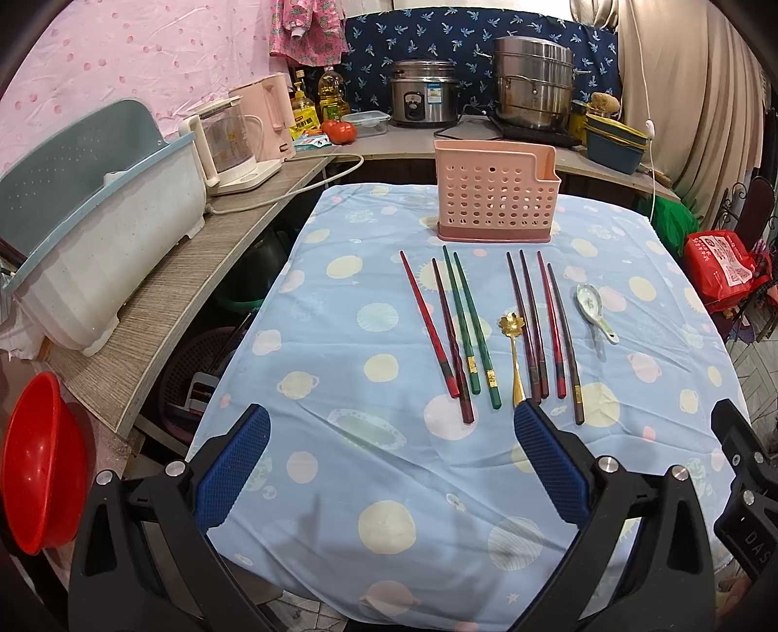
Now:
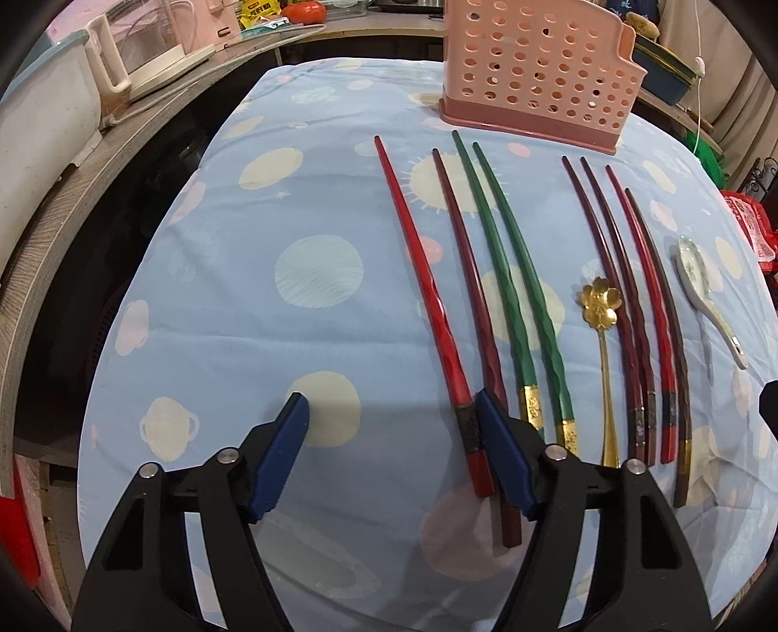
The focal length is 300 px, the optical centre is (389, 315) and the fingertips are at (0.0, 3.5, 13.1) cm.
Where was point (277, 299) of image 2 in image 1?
[359, 328]
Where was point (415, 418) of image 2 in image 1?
[423, 369]
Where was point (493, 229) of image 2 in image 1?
[458, 297]
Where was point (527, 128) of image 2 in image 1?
[486, 237]
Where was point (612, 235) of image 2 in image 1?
[529, 292]
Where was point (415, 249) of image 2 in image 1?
[422, 307]
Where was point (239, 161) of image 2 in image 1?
[323, 260]
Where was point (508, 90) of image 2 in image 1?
[473, 217]
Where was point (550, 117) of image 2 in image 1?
[499, 228]
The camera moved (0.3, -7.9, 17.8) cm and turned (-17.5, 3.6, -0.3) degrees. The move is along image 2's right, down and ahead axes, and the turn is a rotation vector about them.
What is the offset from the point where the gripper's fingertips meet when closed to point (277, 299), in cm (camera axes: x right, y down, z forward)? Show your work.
Match in image 1: (359, 328)
Lens distortion: small
With the camera's turn undone = (359, 328) rotated by (17.5, -3.6, 0.3) degrees = (338, 234)
Disparity in y = 234 - 299 = -65 px
Pixels from centre = 234 - 315 = -81 px
Depth = (focal length * move down - pixels from centre * move ahead) / disparity = (300 * (-7.9) - (-81) * 17.8) / (-65) = (-2370 - (-1441.8)) / (-65) = -928.2 / (-65) = 14.3 cm
Right of the camera ≈ -5.6 cm
Down from the camera ≈ -0.8 cm
From the fingertips = (right, down, depth) - fingertips = (-5.6, -0.8, 14.3) - (0.0, 3.5, 13.1) = (-5.6, -4.3, 1.2) cm
Is that point where the fingertips would close? no
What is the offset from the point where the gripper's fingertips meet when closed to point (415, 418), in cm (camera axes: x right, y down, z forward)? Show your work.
Match in image 1: (423, 369)
Lens distortion: small
With the camera's turn undone = (423, 369) rotated by (17.5, -3.6, 0.3) degrees = (404, 277)
Disparity in y = 277 - 418 = -141 px
Pixels from centre = 277 - 315 = -38 px
Depth = (focal length * move down - pixels from centre * move ahead) / disparity = (300 * (-7.9) - (-38) * 17.8) / (-141) = (-2370 - (-676.4)) / (-141) = -1693.6 / (-141) = 12.0 cm
Right of the camera ≈ 1.1 cm
Down from the camera ≈ 4.3 cm
From the fingertips = (right, down, depth) - fingertips = (1.1, 4.3, 12.0) - (0.0, 3.5, 13.1) = (1.1, 0.8, -1.1) cm
Is that point where the fingertips would close? yes
